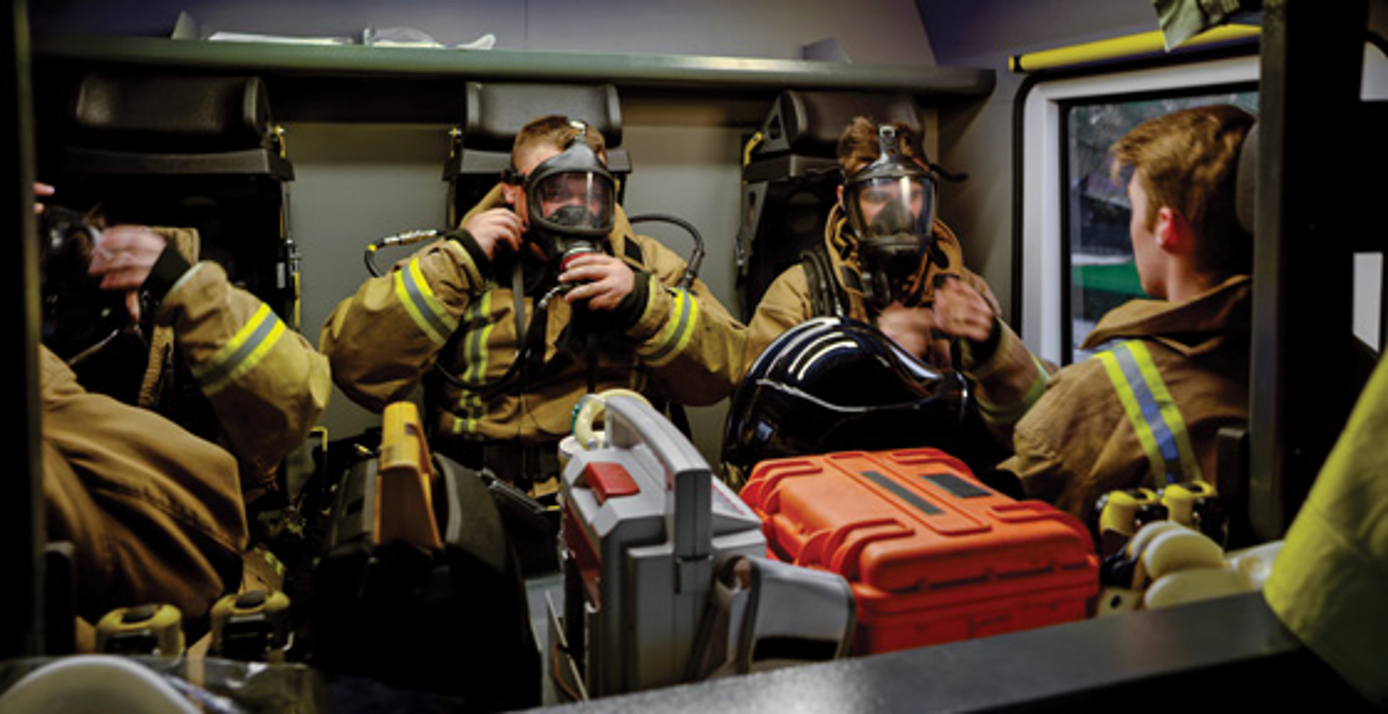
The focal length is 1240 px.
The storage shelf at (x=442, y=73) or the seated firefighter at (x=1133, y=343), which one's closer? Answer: The seated firefighter
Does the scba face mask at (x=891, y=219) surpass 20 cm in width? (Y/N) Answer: N
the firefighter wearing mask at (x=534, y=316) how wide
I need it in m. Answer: 0.65 m
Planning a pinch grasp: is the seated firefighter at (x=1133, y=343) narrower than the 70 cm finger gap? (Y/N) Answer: Y
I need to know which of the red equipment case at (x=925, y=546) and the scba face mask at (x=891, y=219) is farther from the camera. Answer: The scba face mask
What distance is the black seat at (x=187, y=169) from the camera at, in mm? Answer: 2253 mm
